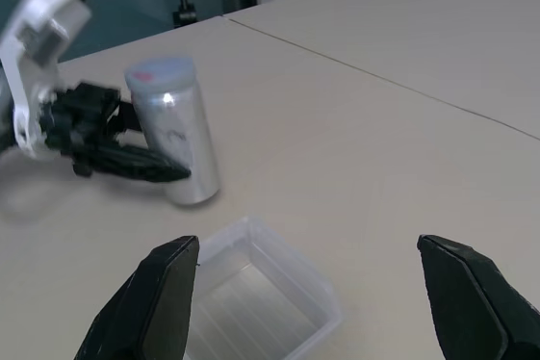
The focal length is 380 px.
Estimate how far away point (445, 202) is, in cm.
37.0
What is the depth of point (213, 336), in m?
0.278
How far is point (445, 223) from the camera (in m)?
0.351
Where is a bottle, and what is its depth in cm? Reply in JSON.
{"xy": [164, 87], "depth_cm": 30.4}
